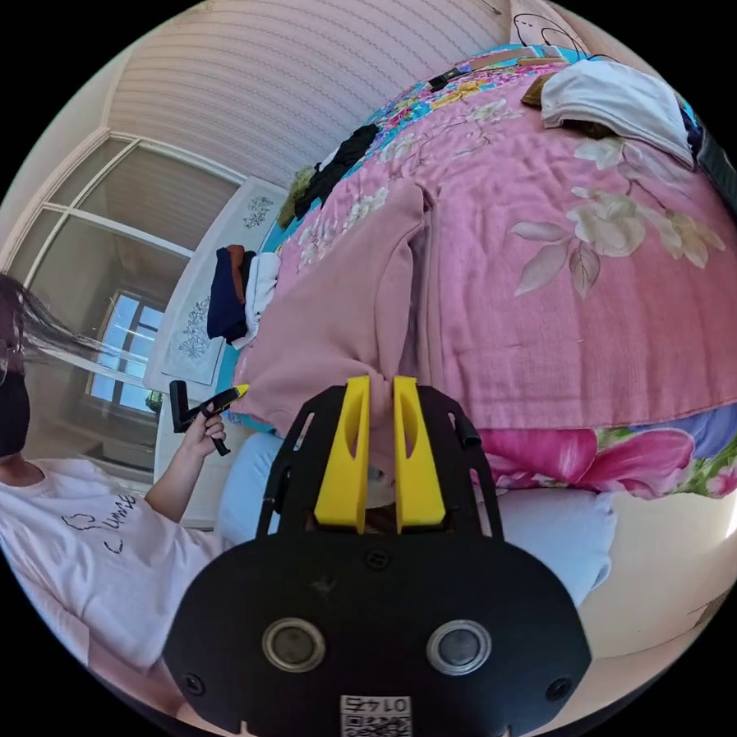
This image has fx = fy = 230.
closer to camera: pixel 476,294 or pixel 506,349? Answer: pixel 506,349
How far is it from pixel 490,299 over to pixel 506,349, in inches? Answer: 2 in
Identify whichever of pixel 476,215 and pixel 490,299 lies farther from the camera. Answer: pixel 476,215
